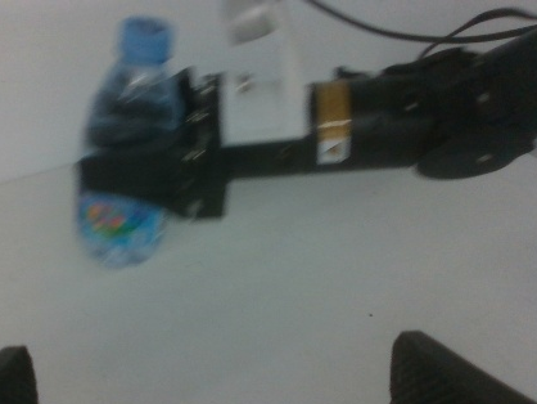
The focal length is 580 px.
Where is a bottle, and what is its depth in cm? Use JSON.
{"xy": [136, 115], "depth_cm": 33.8}
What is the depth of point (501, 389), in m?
0.093
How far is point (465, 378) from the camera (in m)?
0.095
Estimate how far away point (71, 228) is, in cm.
59.1
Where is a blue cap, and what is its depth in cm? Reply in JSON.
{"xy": [144, 30], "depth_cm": 33.0}
